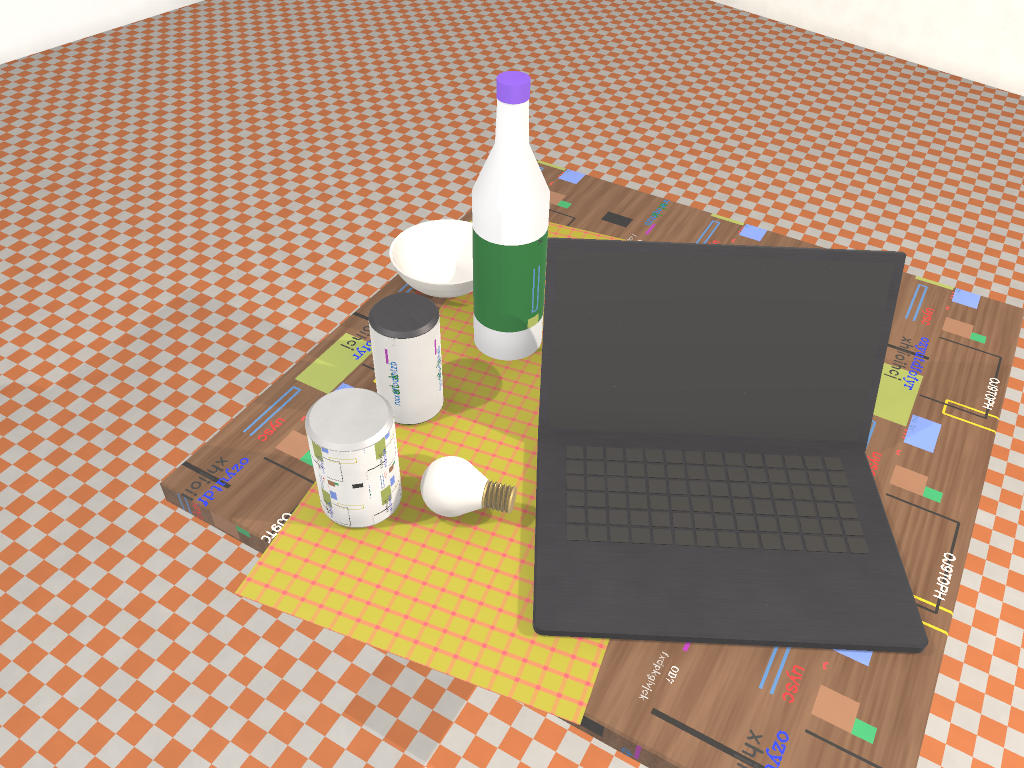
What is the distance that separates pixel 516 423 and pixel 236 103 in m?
2.205

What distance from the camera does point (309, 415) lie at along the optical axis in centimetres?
73.4

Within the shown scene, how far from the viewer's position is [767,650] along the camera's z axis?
0.708 metres

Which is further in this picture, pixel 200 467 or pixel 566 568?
pixel 200 467

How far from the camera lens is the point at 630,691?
680 mm

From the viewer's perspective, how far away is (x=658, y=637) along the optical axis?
0.705 meters

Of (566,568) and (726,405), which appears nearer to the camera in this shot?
(566,568)

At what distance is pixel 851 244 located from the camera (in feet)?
7.277

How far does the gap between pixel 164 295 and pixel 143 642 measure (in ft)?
2.971

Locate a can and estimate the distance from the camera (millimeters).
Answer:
(407,356), 811 millimeters

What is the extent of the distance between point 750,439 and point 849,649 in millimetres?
219

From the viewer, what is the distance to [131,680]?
1334mm

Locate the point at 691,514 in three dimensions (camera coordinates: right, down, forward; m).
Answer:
(0.162, 0.118, 0.790)

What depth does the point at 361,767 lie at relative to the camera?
4.090 ft

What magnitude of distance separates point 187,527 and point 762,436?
1.089 meters

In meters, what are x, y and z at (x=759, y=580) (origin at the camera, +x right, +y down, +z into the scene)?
(0.209, 0.166, 0.741)

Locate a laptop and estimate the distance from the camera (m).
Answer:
[716,447], 0.850 m

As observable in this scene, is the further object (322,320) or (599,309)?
(322,320)

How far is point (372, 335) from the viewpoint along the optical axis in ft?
2.672
